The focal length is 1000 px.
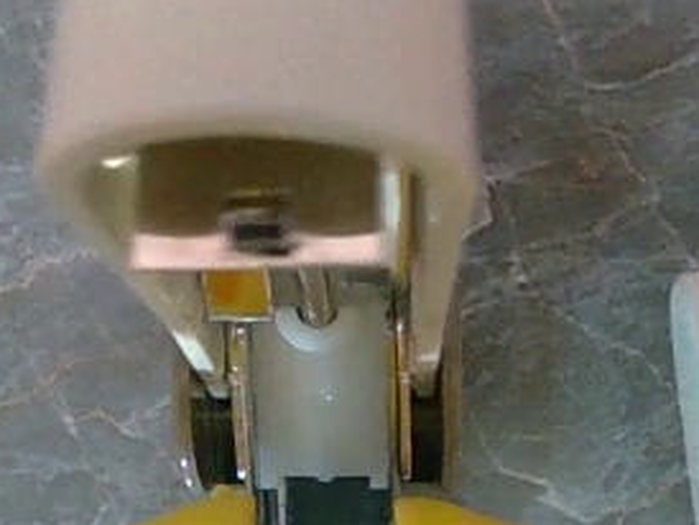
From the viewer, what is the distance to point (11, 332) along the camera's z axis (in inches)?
4.99

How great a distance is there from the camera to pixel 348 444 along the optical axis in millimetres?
97

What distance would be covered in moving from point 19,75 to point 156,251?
0.222 ft

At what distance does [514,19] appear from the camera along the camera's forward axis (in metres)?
0.108

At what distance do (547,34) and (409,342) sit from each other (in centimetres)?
4.1

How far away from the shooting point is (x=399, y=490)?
0.321 feet

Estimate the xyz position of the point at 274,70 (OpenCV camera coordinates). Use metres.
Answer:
(-0.004, -0.009, 0.048)

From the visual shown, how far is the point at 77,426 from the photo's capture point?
12.8cm

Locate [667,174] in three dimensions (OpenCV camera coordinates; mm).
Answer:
(35, -10, 109)

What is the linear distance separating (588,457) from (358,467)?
1.34 inches

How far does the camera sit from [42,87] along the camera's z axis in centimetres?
11.9

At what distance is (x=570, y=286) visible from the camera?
0.114m

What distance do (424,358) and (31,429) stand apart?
0.064 m

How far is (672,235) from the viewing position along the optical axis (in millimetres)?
110

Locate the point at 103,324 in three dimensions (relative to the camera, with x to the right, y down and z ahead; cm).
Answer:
(-3.1, 0.8, 12.4)

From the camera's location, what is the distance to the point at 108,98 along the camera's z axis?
0.049m
